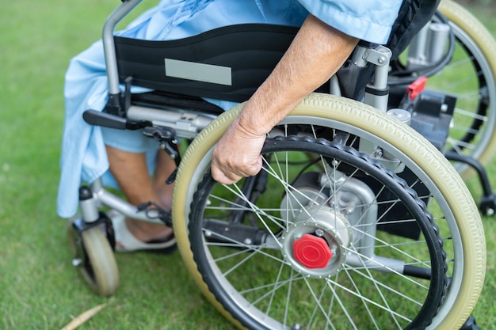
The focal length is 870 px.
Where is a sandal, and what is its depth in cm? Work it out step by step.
Pixel: (135, 243)
Edge pixels: (113, 229), (173, 251)
Apparent span = sqrt((173 - 113)^2 + (251 - 229)^2) = 64 px
Actual span ≈ 14.3 cm
Distance = focal length * actual span / apparent span = 870 * 14.3 / 64 = 194.4 cm
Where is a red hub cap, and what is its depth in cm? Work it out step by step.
Pixel: (312, 252)
Edge pixels: (293, 242), (330, 259)
Apparent span = sqrt((330 - 293)^2 + (259 - 242)^2) = 41 px
Actual span ≈ 7.2 cm
Distance = focal length * actual span / apparent span = 870 * 7.2 / 41 = 152.8 cm
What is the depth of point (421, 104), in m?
1.741
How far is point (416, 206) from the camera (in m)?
1.416
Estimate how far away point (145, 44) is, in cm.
163.4
